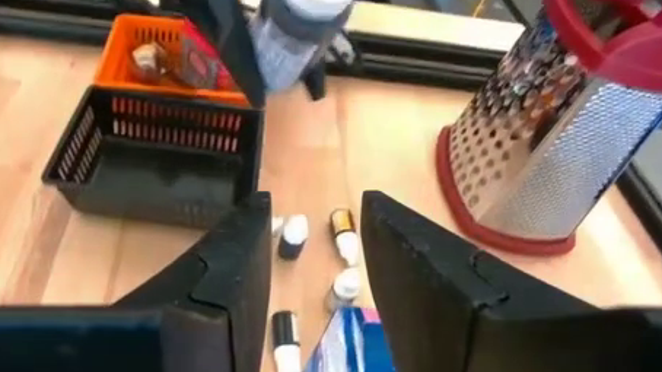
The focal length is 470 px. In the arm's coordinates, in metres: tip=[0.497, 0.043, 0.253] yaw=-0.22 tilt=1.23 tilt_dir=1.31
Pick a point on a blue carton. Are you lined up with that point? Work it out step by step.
Blue carton: pixel (349, 365)
Going straight down, the gripper lands: below the image
Error right in the image: about 0.042 m
Error up in the image: about 0.021 m
Image right, in the arm's axes = (cos(yaw), sin(yaw)) = (cos(-0.22), sin(-0.22)) = (0.976, -0.218)
Image up, in the arm's axes = (-sin(yaw), cos(yaw)) = (0.218, 0.976)
Move = error right * image right + error up * image up = 0.042 * (0.976, -0.218) + 0.021 * (0.218, 0.976) = (0.046, 0.011) m
New position = tip + move = (0.497, 0.043) + (0.046, 0.011) = (0.543, 0.054) m
Distance to move = sqrt(0.046^2 + 0.011^2) = 0.047 m
Lined up (within 0.02 m)? 0.047 >= 0.02, so no
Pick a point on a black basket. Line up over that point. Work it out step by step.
Black basket: pixel (155, 161)
Going straight down, the gripper lands: below the image
Error right in the image: about -0.085 m
Error up in the image: about 0.237 m
Image right, in the arm's axes = (cos(yaw), sin(yaw)) = (cos(-0.22), sin(-0.22)) = (0.976, -0.218)
Image up, in the arm's axes = (-sin(yaw), cos(yaw)) = (0.218, 0.976)
Move = error right * image right + error up * image up = -0.085 * (0.976, -0.218) + 0.237 * (0.218, 0.976) = (-0.031, 0.250) m
New position = tip + move = (0.497, 0.043) + (-0.031, 0.250) = (0.466, 0.293) m
Distance to move = sqrt((-0.031)^2 + 0.250^2) = 0.252 m
Lined up before moving (within 0.02 m)? 0.252 >= 0.02, so no
